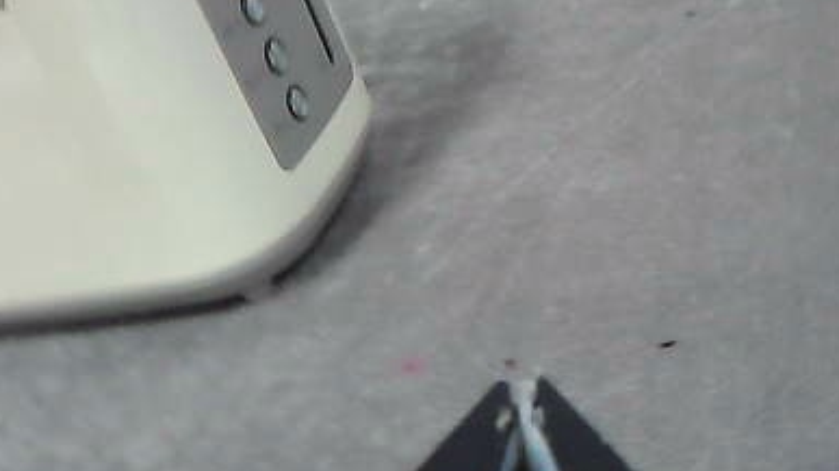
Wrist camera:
Operator: If the image were flipped left-to-right, on which side of the toaster near (29, 111) would the button near (254, 7) be, right or left?
Robot: left
Operator: If the wrist camera rolled 180 degrees about its lens axis, on which side of the button near (254, 7) would the toaster near (29, 111) appear, left or right?
Robot: right
Operator: Reading the photo as a north-up map, which of the toaster near (29, 111) or the button near (254, 7) would you reach first when walking in from its northern edge?
Robot: the button
